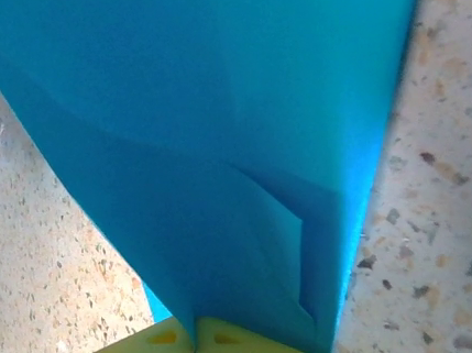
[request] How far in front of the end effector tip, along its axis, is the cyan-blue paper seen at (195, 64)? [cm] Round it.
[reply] 2 centimetres
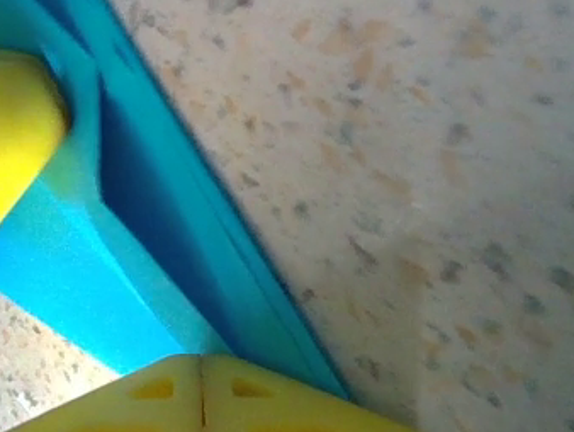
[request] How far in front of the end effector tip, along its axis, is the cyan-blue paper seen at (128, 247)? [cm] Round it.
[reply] 2 centimetres
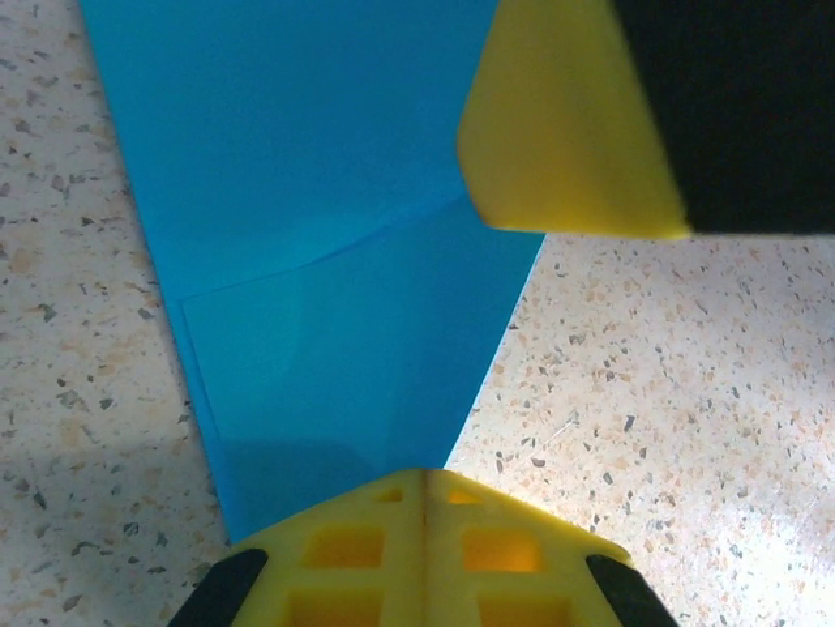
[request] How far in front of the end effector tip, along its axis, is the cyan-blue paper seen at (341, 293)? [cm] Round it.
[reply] 4 centimetres
